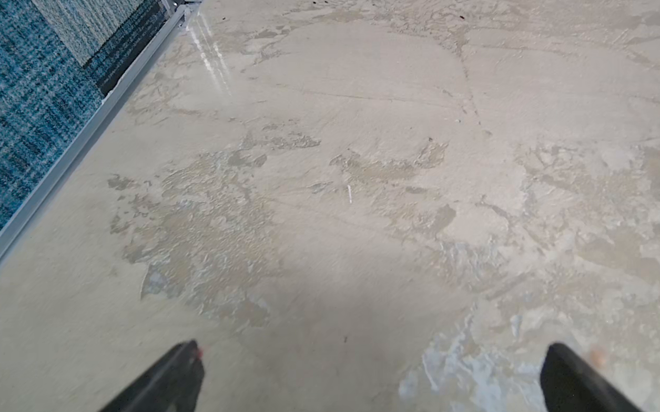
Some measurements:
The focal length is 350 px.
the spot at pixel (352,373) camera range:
6.5 inches
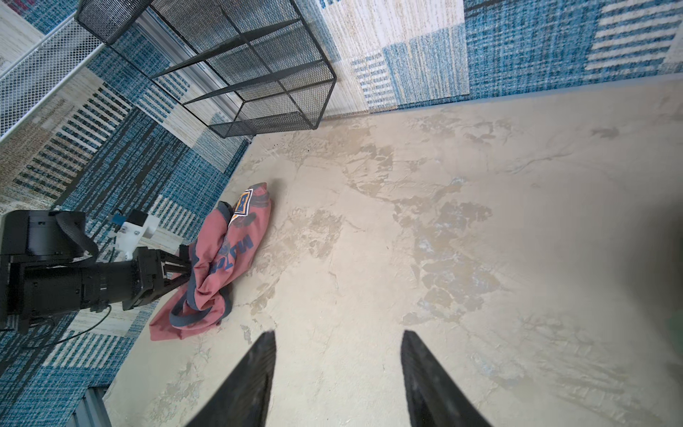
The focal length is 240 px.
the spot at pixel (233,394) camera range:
2.5 inches
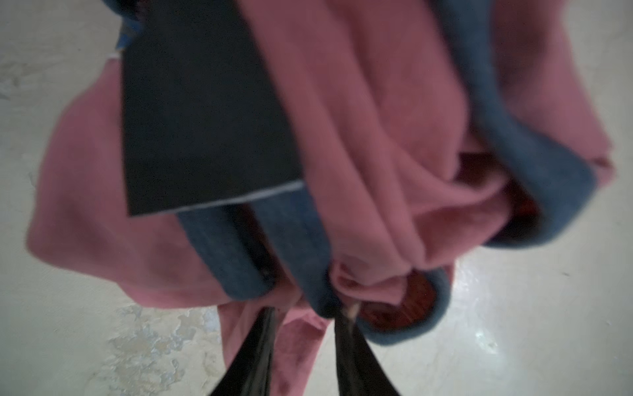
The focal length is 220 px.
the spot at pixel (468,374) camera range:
5.9 inches
